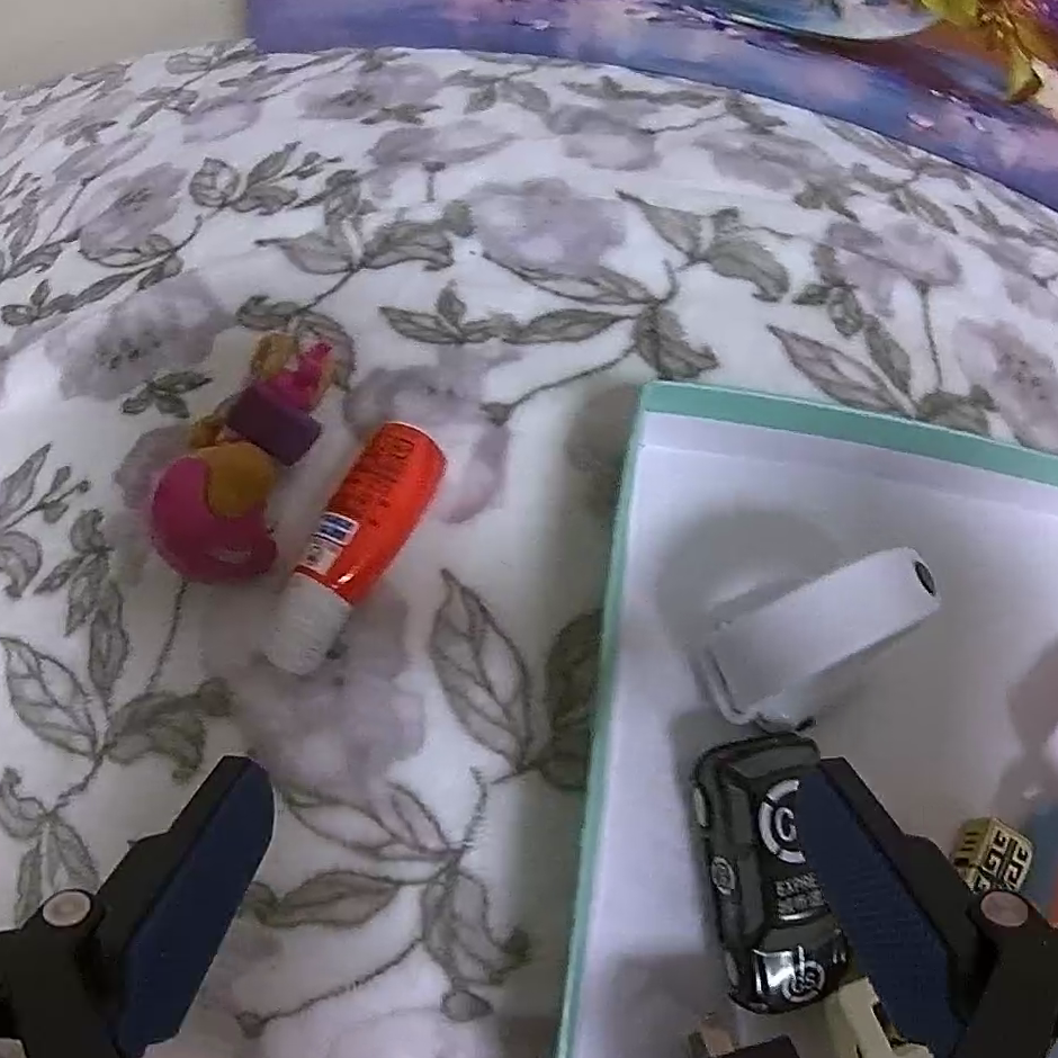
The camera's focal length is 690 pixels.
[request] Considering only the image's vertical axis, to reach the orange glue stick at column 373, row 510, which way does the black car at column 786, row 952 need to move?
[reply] up
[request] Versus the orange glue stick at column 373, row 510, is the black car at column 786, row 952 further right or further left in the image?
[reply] right
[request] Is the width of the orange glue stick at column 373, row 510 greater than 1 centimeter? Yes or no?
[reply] yes
